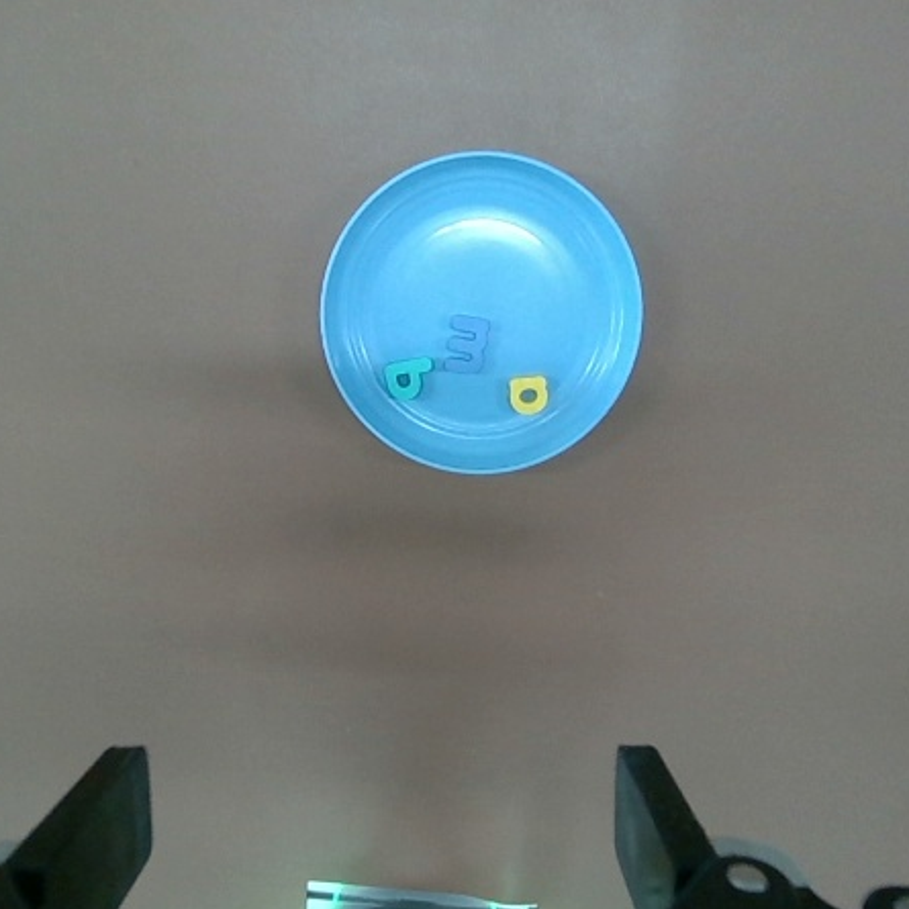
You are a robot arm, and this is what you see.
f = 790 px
Query: Lateral offset, tool tip to the blue plate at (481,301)?
Result: Right: 1.5 inches
Query: how far forward along the tool axis is the blue plate relative to the finger tips
Result: 13.8 inches
Query: Seen from my wrist camera, is the blue plate above or below my line, and how far?
Result: Up: 5.3 inches
